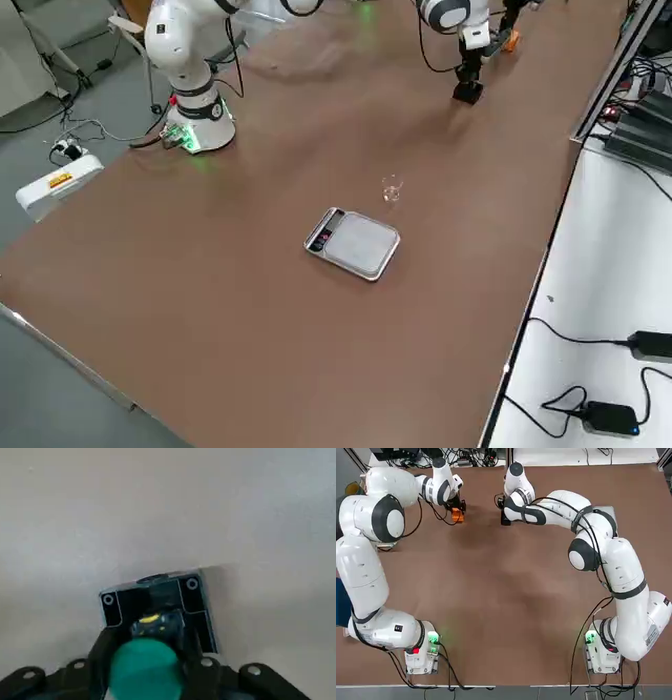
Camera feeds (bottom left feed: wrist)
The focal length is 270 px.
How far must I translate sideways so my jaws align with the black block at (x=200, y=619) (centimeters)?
3.1 to the right
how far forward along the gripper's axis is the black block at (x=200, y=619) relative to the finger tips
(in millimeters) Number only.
12
